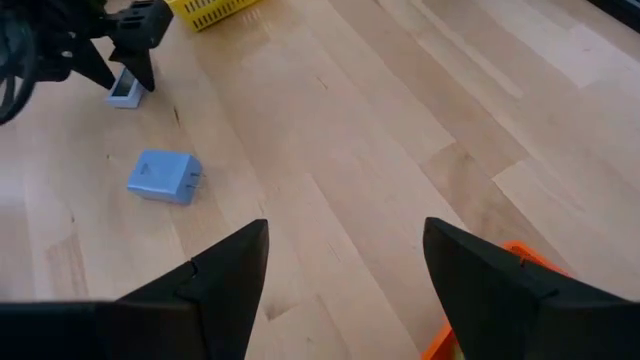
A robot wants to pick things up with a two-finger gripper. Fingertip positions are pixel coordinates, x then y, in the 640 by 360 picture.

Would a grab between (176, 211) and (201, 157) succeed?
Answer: Yes

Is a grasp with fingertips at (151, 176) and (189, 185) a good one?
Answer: No

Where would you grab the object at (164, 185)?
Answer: [[153, 221], [184, 144]]

